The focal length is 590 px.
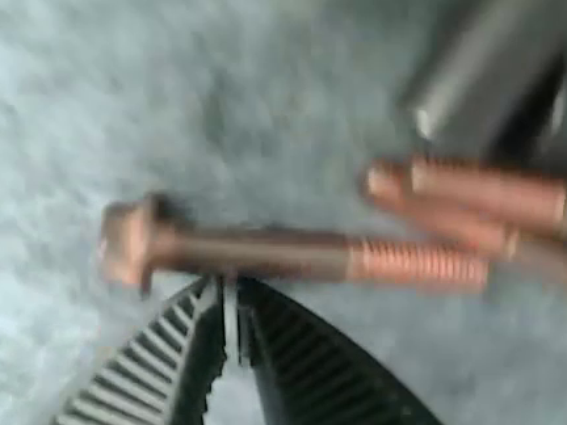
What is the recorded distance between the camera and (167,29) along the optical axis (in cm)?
9.9

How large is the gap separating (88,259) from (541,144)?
0.087 metres

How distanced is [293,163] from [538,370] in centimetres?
7.4

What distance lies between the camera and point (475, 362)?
130mm

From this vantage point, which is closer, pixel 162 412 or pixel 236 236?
pixel 162 412

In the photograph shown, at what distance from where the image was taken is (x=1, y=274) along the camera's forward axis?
117 millimetres

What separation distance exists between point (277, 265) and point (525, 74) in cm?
5.5

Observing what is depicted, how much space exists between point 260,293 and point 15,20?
0.065 meters

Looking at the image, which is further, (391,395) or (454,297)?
(454,297)

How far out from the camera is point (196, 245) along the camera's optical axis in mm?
111

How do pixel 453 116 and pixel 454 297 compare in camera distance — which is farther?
pixel 454 297

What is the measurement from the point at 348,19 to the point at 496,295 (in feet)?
0.212

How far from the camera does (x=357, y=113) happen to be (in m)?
0.105

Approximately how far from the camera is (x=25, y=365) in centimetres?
12.5

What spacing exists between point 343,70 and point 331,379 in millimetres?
52

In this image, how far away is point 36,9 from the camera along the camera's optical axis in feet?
0.321

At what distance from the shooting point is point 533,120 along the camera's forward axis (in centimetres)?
10.5

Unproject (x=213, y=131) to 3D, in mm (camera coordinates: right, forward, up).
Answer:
(-12, 106, 14)

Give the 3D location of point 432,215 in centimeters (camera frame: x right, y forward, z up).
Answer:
(2.8, 11.0, -0.1)

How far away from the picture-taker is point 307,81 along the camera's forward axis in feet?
0.335

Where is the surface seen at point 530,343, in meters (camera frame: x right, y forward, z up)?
(0.054, 0.128, -0.028)
